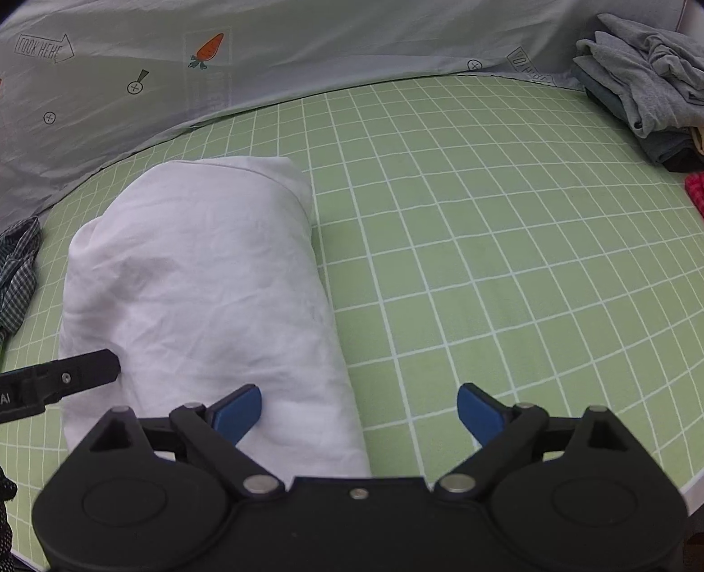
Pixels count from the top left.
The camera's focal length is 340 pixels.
- Who's farther from the camera here, point (445, 121) or point (326, 102)?
- Point (326, 102)
- Who's farther from the camera here, point (395, 243) or point (540, 73)?
- Point (540, 73)
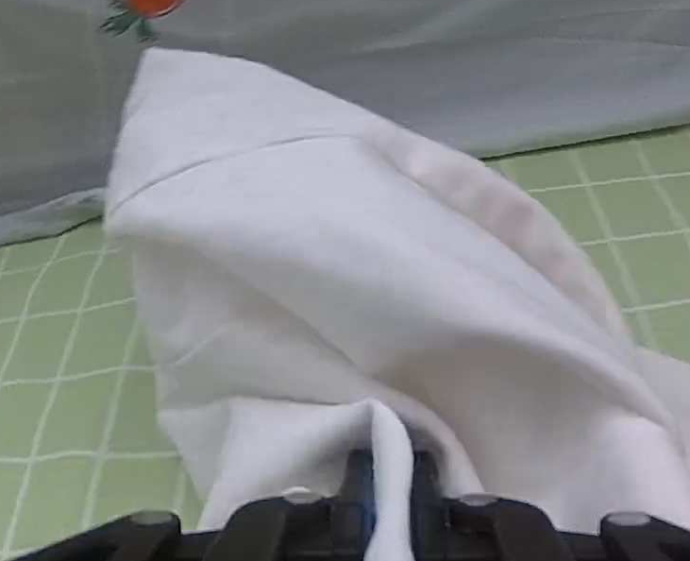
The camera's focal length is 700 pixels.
- Who's farther from the camera here, point (227, 10) or point (3, 421)?
- Point (227, 10)
